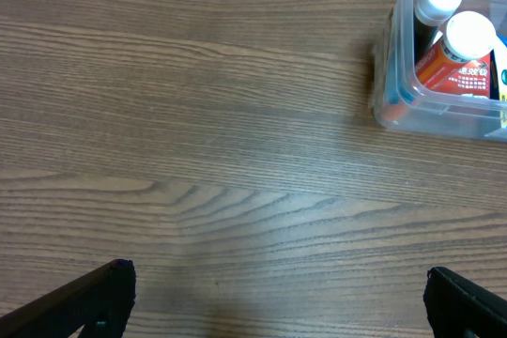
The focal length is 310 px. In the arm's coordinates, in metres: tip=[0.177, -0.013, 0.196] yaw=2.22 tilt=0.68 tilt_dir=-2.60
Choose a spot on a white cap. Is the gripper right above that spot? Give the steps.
White cap: at (470, 38)
Spot straight below the gripper: (258, 250)
Error right in the picture ≈ 0.134 m
Error up in the picture ≈ 0.145 m
Picture right, in the arm's axes = (cos(yaw), sin(yaw)) = (cos(2.22), sin(2.22)) = (-0.605, 0.797)
Picture up, in the arm's axes = (-sin(yaw), cos(yaw)) = (-0.797, -0.605)
Move = error right · picture right + error up · picture up = 0.134 · (-0.605, 0.797) + 0.145 · (-0.797, -0.605) = (-0.197, 0.019) m
Goal = tip + move = (0.177, -0.013) + (-0.197, 0.019) = (-0.020, 0.006) m
Distance to move = √((-0.197)² + 0.019²) = 0.198 m
Lined up (within 0.02 m)? 0.198 ≥ 0.02, so no
